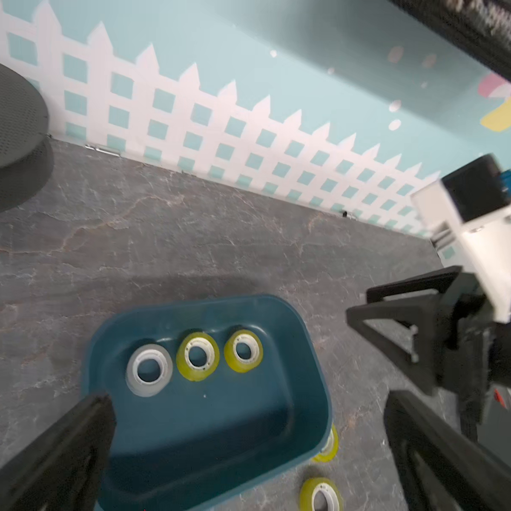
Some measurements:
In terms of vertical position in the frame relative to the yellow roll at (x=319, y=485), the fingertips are further up.
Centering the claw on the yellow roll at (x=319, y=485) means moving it 3.3 inches to the right and 10.8 inches down.
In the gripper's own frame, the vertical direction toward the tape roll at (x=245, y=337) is down.
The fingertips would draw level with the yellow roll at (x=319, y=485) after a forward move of 4.3 inches.
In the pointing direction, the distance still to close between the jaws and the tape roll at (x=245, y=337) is 8.7 inches.
